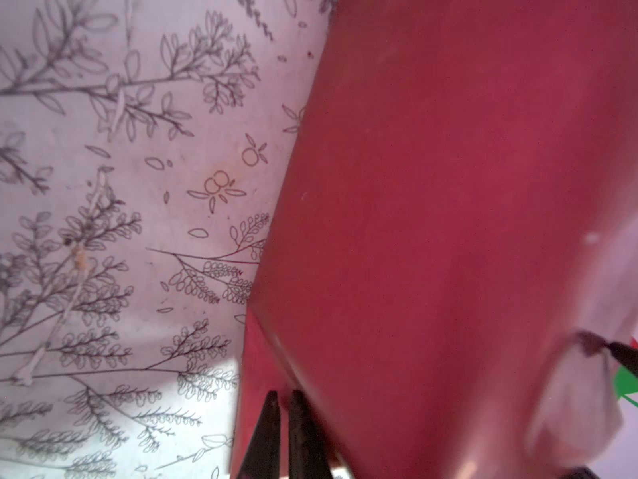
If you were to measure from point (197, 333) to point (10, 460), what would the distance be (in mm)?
62

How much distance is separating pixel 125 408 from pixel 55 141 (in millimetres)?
81

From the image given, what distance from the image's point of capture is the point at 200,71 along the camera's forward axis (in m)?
0.079

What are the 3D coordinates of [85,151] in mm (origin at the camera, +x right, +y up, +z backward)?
(-63, 23, -66)

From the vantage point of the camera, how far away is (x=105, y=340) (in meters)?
0.076

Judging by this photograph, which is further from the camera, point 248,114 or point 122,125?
point 248,114

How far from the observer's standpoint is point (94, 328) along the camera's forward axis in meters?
0.074

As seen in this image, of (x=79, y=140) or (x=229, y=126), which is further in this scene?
(x=229, y=126)

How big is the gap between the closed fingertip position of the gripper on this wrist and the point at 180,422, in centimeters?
4.4

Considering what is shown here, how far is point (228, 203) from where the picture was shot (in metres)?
0.092

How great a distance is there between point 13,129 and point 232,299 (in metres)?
0.075

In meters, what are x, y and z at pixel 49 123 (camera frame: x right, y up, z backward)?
(-0.068, 0.028, -0.061)

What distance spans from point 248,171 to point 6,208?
66mm

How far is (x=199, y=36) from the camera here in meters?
0.078

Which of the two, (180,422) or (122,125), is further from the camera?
(180,422)

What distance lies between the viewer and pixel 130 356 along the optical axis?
81 millimetres

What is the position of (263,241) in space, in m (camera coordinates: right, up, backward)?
(-0.022, -0.001, -0.103)

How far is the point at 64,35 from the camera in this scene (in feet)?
0.198

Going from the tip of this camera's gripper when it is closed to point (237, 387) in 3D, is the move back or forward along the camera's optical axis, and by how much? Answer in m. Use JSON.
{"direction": "forward", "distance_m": 0.017}

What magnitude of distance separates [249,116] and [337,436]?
0.310 feet

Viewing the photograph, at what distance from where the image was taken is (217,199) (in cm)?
8.9

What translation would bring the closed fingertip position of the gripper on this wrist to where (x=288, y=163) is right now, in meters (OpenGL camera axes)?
(0.001, 0.082, -0.012)

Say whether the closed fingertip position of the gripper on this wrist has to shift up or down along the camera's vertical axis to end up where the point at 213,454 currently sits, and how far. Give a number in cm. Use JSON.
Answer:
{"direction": "down", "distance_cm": 3.2}

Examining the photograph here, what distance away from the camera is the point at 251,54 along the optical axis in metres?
0.087

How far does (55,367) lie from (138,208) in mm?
51
